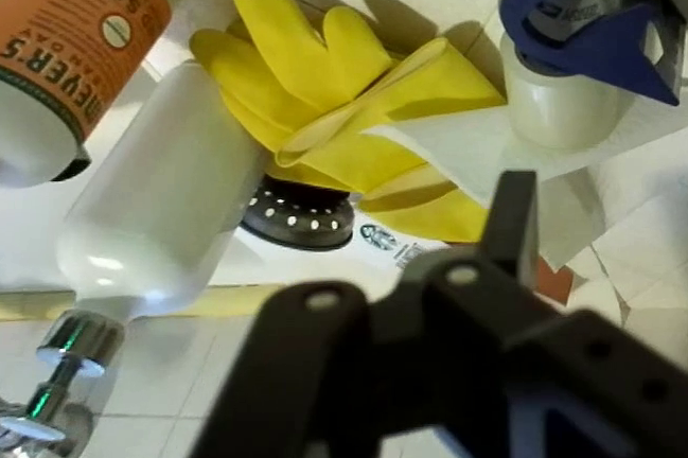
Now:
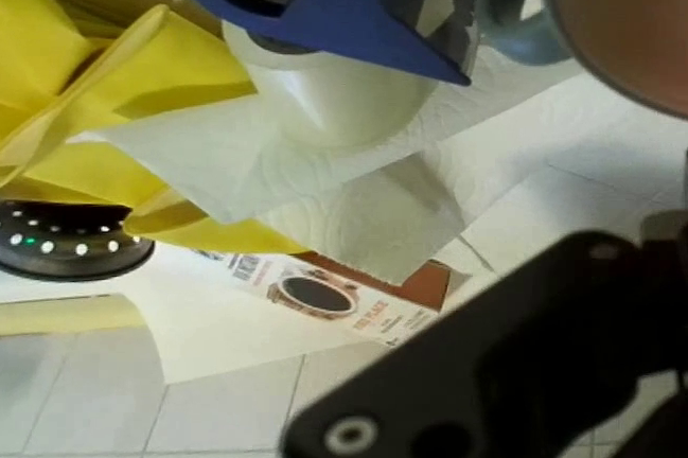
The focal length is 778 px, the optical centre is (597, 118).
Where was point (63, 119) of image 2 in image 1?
[353, 117]
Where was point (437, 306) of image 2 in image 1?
[564, 303]
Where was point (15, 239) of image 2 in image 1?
[269, 212]
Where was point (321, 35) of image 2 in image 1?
[588, 63]
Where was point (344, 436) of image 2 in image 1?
on the gripper
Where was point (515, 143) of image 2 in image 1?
[660, 162]
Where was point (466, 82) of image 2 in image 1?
[676, 103]
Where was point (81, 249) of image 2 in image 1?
[314, 225]
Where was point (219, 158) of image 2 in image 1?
[474, 150]
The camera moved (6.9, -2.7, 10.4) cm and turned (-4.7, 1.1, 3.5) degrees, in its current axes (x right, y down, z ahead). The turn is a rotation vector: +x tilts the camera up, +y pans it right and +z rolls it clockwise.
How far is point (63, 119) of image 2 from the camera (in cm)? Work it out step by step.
Same point in image 1: (353, 117)
Lens distortion: small
Corrected for the turn = (353, 117) rotated by (4.7, -1.1, -3.5) degrees = (334, 68)
Parallax in x = 334 − 63 = 271 px
Pixels from centre = 334 − 597 = -263 px
Depth = (focal length × move right − pixels from centre × move ahead) ÷ parallax = (778 × 6.9 − (-263) × 10.4) ÷ 271 = (5368.2 − (-2735.2)) ÷ 271 = 8103.4 ÷ 271 = 29.9 cm
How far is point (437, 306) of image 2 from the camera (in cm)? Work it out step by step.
Same point in image 1: (564, 303)
Lens distortion: small
Corrected for the turn = (564, 303) rotated by (4.7, -1.1, -3.5) degrees = (559, 239)
Parallax in x = 559 − 437 = 122 px
Pixels from centre = 559 − 597 = -38 px
Depth = (focal length × move right − pixels from centre × move ahead) ÷ parallax = (778 × 6.9 − (-38) × 10.4) ÷ 122 = (5368.2 − (-395.2)) ÷ 122 = 5763.4 ÷ 122 = 47.2 cm
